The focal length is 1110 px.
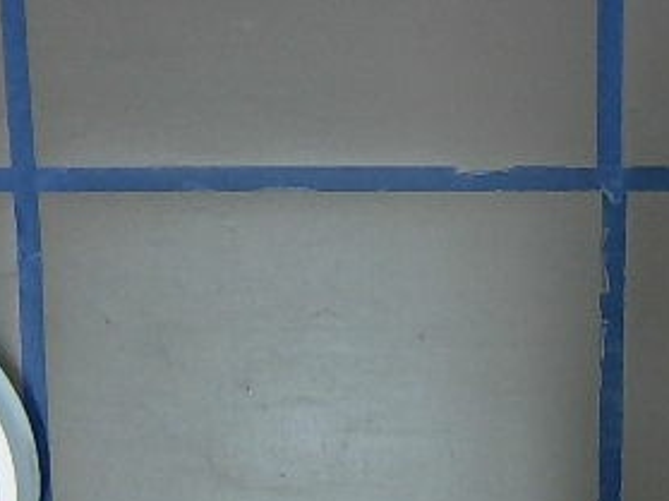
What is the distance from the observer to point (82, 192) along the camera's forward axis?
478 mm

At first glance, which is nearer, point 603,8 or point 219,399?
point 603,8

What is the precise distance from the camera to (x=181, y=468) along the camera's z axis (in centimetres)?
47.7

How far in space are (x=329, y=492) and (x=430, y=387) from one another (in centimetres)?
6.2

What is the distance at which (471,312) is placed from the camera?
1.492 ft

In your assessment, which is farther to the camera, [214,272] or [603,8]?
[214,272]

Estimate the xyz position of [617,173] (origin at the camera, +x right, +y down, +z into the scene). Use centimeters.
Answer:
(11.4, -3.2, 44.3)

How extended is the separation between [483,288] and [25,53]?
207 millimetres

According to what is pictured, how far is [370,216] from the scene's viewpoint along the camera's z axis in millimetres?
459

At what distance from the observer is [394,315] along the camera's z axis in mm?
460

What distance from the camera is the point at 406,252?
1.502 feet

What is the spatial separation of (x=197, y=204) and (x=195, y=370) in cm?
6.9

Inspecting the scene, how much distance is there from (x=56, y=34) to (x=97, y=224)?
77mm

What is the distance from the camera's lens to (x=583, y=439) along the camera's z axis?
0.450 metres

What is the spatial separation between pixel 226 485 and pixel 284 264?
97mm

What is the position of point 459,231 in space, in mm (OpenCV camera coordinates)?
(51, -8, 454)

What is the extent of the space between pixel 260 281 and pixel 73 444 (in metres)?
0.106

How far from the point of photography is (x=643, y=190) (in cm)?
44.2

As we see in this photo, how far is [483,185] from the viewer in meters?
0.452

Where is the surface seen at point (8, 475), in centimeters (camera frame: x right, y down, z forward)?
(-12.9, 9.1, 46.2)

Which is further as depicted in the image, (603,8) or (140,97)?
(140,97)
